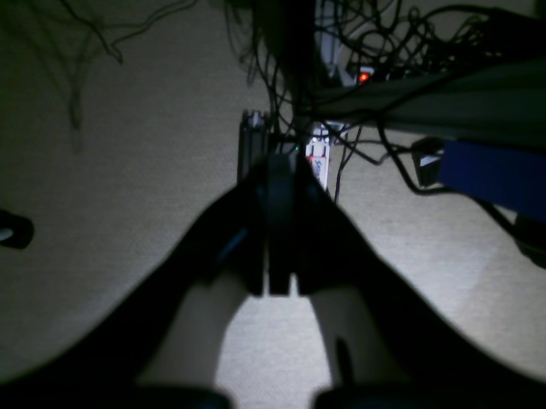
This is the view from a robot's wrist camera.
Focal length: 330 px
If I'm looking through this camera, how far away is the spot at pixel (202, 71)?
about 71.9 cm
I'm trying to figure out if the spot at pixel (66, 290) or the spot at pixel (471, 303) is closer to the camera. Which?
the spot at pixel (66, 290)
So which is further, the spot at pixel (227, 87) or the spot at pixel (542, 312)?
the spot at pixel (542, 312)
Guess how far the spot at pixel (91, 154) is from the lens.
about 73.6 cm
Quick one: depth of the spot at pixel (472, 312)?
about 101.9 cm
